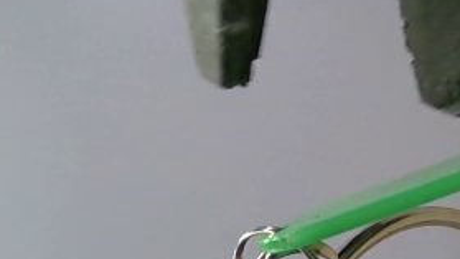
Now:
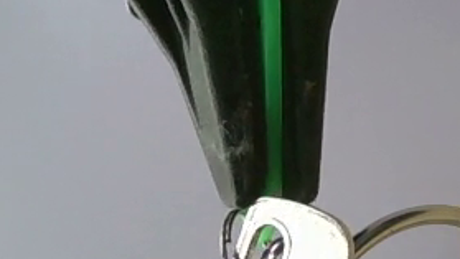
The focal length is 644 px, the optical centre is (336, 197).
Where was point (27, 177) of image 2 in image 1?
[61, 111]
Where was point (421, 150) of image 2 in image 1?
out of view
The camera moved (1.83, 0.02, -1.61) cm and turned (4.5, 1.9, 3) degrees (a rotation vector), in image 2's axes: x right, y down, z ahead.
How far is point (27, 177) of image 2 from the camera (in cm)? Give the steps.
Same point in image 1: (61, 111)
Lens distortion: small
Corrected for the turn = (61, 111) rotated by (-4.5, -1.9, -3) degrees = (34, 176)
Parallax in x = 34 - 27 = 7 px, too small to triangulate
Depth by eye: about 80.4 cm
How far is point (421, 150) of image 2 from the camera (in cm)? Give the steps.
Same point in image 1: out of view, so can't triangulate
Depth by eye: about 80.7 cm
